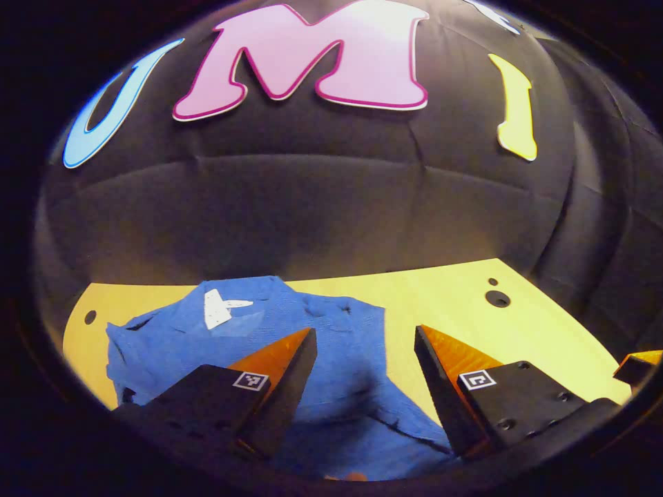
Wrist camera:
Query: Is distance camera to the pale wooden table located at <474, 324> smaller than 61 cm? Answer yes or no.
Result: Yes.
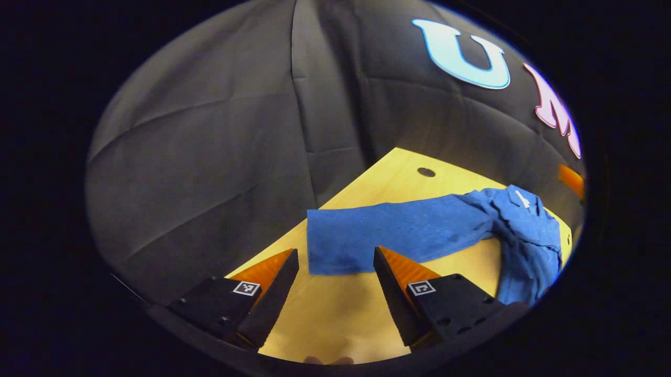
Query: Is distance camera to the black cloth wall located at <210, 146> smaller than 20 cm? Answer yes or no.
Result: No.
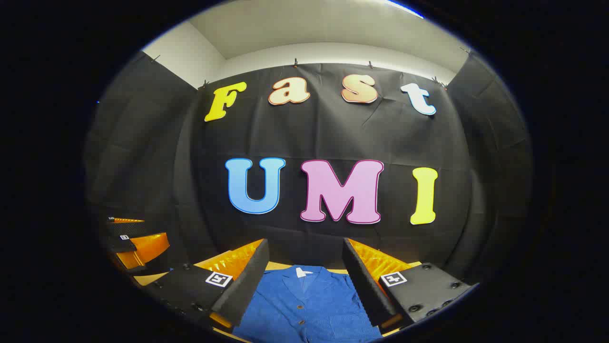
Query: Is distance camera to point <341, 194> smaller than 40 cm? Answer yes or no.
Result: No.
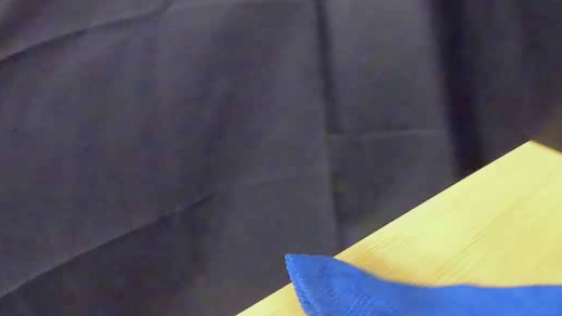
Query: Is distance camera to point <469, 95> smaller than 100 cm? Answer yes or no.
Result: Yes.
